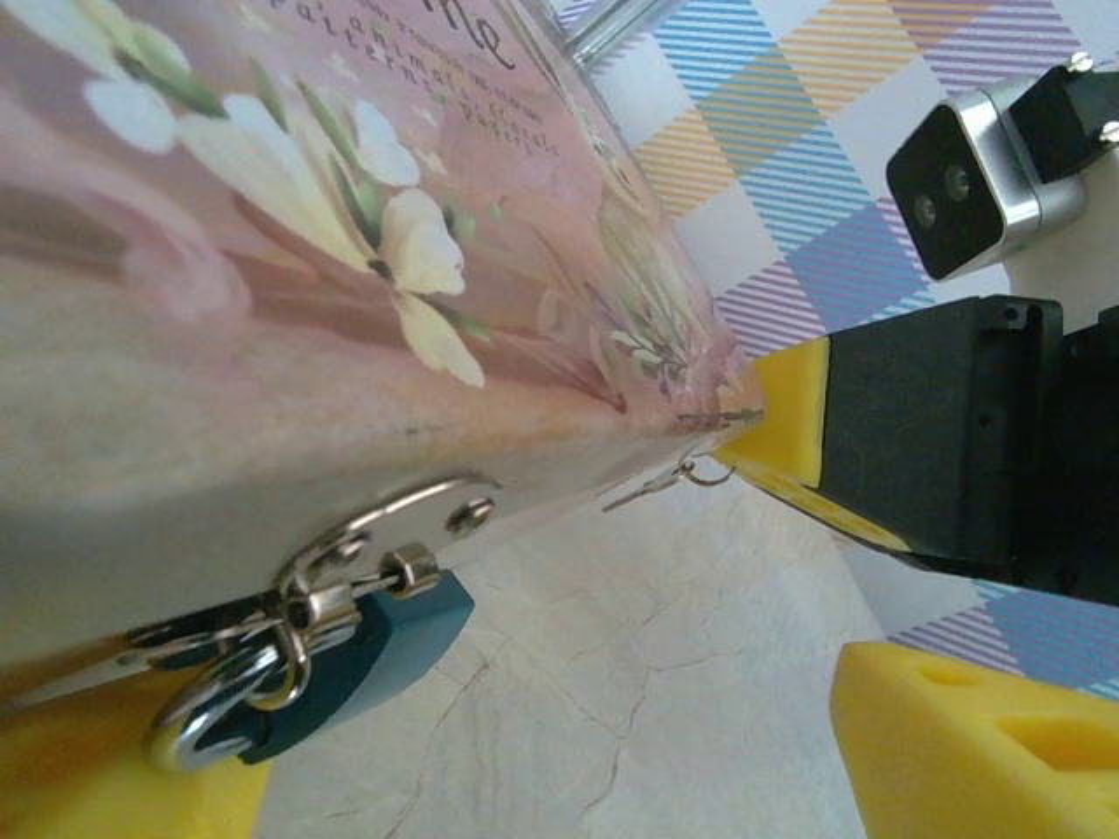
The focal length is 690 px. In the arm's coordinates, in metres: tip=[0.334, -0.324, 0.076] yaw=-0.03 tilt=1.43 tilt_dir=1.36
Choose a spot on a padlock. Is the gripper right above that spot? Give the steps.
Padlock: pixel (350, 665)
Going straight down, the gripper lands at: (295, 793)
Gap right in the image: about -0.024 m, after correcting for the viewing angle (in raw pixels, the point is right of the landing spot)
Gap up in the image: about -0.005 m, after correcting for the viewing angle (in raw pixels, the point is above the landing spot)
Image right, in the arm's axes = (cos(yaw), sin(yaw)) = (cos(-0.03), sin(-0.03)) = (1.000, -0.030)
Image up, in the arm's axes = (-sin(yaw), cos(yaw)) = (0.030, 1.000)
Move = gap right * image right + gap up * image up = -0.024 * (1.000, -0.030) + (-0.005) * (0.030, 1.000) = (-0.024, -0.004) m
Goal = tip + move = (0.334, -0.324) + (-0.024, -0.004) = (0.310, -0.328) m
Length of the move = sqrt((-0.024)^2 + (-0.004)^2) = 0.024 m
Lined up (within 0.02 m)? 0.024 >= 0.02, so no
